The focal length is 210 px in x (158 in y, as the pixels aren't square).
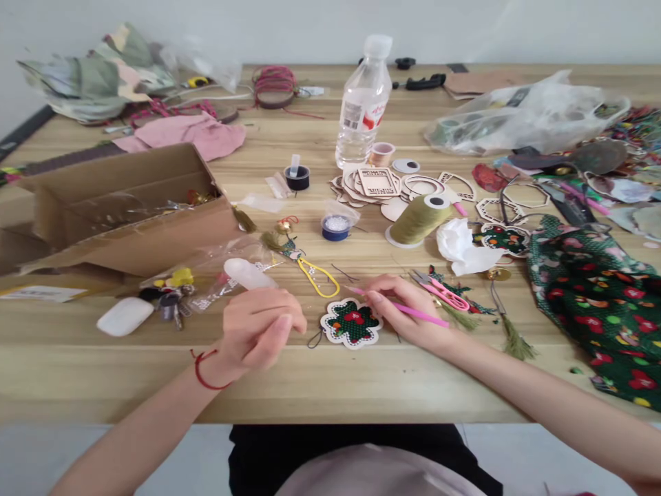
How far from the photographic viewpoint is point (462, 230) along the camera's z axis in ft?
1.09

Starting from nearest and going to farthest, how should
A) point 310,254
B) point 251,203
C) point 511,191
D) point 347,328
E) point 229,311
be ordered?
point 229,311 → point 347,328 → point 310,254 → point 251,203 → point 511,191

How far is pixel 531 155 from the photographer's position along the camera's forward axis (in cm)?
48.4

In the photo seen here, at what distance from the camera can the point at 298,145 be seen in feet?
1.60

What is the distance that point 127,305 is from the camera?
0.27m

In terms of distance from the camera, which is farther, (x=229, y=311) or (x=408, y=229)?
(x=408, y=229)

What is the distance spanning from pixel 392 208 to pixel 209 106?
53.8cm

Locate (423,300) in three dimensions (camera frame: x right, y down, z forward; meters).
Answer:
(0.098, 0.074, 0.234)

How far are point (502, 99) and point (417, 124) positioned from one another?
16.3 centimetres

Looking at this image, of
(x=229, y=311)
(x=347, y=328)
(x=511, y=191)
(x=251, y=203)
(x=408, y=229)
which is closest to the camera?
(x=229, y=311)

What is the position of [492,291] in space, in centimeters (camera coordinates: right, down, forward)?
(23.3, 8.4, 32.4)

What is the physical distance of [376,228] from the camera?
373 millimetres

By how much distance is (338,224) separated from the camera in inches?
13.08

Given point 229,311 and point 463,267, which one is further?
point 463,267

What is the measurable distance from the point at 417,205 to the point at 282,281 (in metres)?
0.23

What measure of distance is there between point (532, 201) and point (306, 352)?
1.720ft

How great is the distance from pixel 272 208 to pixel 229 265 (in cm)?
22.1

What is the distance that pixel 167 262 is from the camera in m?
0.24

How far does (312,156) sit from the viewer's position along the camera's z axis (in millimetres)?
473

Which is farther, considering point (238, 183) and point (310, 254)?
point (238, 183)

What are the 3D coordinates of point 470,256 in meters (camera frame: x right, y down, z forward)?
(0.209, 0.017, 0.336)

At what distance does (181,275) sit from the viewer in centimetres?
30.3

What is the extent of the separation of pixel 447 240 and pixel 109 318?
49.6 centimetres
